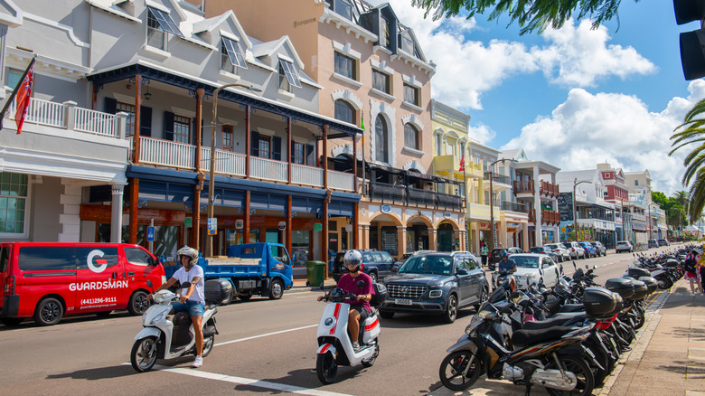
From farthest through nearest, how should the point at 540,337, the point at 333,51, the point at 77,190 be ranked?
1. the point at 333,51
2. the point at 77,190
3. the point at 540,337

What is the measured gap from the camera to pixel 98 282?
43.2 feet

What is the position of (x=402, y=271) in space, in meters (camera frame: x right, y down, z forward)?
(1.24, 1.83, 13.03)

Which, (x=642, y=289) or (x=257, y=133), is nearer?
(x=642, y=289)

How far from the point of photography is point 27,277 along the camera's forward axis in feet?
39.0

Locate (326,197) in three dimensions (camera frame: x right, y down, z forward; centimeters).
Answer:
(-133, -2, 2705)

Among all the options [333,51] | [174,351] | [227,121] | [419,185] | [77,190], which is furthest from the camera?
[419,185]

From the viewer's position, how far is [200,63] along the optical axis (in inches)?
906

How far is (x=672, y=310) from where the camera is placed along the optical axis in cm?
1350

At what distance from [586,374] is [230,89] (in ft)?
61.7

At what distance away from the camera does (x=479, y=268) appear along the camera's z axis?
46.5 feet

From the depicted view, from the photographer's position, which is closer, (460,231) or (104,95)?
(104,95)

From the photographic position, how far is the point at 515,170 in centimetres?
5984

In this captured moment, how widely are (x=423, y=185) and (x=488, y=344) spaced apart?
112 feet

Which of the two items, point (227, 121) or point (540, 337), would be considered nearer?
point (540, 337)

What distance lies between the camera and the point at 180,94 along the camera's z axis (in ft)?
73.6

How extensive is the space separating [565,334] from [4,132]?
15644 millimetres

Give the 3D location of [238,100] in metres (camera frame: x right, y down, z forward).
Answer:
(-4.86, -4.13, 22.33)

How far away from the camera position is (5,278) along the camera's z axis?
11633 millimetres

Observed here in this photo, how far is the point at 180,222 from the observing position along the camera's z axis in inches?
920

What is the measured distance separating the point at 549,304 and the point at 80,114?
50.1ft

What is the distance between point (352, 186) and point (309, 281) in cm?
781

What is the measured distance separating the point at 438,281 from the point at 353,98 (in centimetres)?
2307
